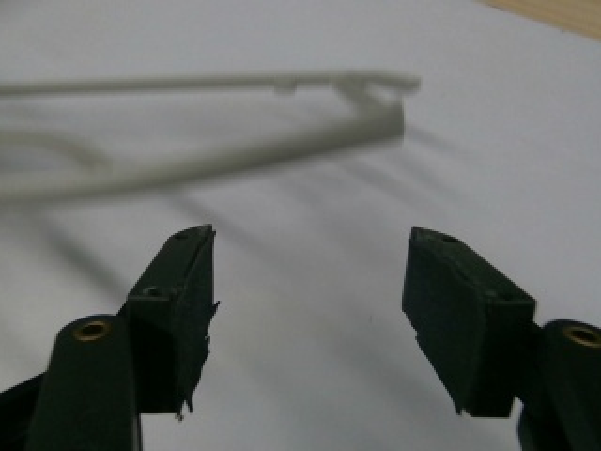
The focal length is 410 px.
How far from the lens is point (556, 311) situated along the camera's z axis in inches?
7.43

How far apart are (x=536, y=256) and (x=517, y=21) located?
0.178 m

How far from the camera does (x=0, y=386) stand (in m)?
0.167

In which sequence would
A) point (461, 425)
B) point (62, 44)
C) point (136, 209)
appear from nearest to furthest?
point (461, 425) < point (136, 209) < point (62, 44)

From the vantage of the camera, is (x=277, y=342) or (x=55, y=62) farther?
(x=55, y=62)

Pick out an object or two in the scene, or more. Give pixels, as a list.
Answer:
- hanger [248,151]

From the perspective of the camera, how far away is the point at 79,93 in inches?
9.85

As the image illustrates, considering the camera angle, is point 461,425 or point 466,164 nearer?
point 461,425

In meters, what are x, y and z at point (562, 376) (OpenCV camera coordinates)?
(0.037, 0.021, 0.061)

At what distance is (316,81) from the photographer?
258 mm

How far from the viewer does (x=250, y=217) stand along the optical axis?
21.0cm

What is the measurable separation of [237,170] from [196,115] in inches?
1.95

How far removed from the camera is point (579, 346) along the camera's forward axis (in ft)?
0.215

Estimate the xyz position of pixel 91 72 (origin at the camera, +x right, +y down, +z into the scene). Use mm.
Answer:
(-140, -103, 262)

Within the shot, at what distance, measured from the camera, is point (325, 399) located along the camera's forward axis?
169 millimetres

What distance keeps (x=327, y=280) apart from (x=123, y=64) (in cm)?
20.2

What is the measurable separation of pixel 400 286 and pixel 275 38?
189mm

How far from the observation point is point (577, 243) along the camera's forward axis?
205 millimetres
